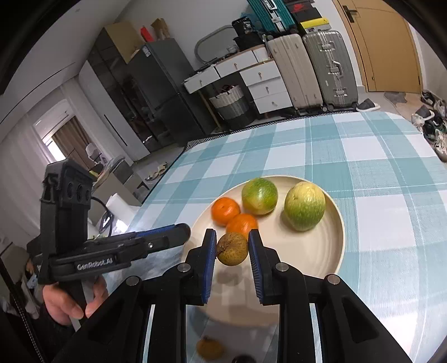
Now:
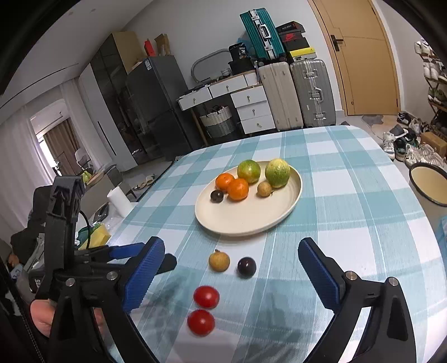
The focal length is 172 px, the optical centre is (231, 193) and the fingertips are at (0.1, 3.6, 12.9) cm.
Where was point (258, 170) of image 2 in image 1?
[274, 197]
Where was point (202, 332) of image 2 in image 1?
out of view
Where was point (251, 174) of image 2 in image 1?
[263, 207]
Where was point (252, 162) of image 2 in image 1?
[263, 184]
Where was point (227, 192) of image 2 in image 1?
[226, 231]
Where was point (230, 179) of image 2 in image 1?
[231, 209]
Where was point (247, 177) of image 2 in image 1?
[256, 209]
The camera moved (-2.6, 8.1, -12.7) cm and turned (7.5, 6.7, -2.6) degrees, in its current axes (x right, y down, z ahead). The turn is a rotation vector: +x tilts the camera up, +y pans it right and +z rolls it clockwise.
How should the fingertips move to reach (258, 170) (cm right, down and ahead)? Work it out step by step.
Match in image 1: (274, 197)
Lens distortion: small
Corrected for the turn = (274, 197) rotated by (-7.5, -6.7, 2.6) degrees = (253, 221)
Disparity in y = 221 − 170 = 51 px
Pixels from centre = 221 − 193 = 28 px
Depth = (focal length × move down − pixels from centre × move ahead) ÷ disparity = (172 × 8.1 − 28 × (-12.7)) ÷ 51 = (1393.2 − (-355.6)) ÷ 51 = 1748.8 ÷ 51 = 34.3 cm
Right of the camera = (x − centre x) × depth ÷ focal length = (258 − 231) × 34.3 ÷ 172 = 5.4 cm
Down from the camera = (y − centre y) × depth ÷ focal length = (170 − 193) × 34.3 ÷ 172 = -4.6 cm
Offset = (right, down, depth) − fingertips = (5.4, -4.6, 34.3) − (0.1, 3.6, 12.9) = (5.3, -8.2, 21.4) cm
Would the fingertips close on that exact spot? no
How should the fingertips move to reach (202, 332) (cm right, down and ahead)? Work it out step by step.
Match in image 1: out of view, so can't triangulate
Depth ≈ 14.2 cm
Right of the camera ≈ -3.3 cm
Down from the camera ≈ 15.6 cm
Offset = (right, down, depth) − fingertips = (-3.3, 15.6, 14.2) − (0.1, 3.6, 12.9) = (-3.4, 12.0, 1.3) cm
Would the fingertips close on that exact spot? no
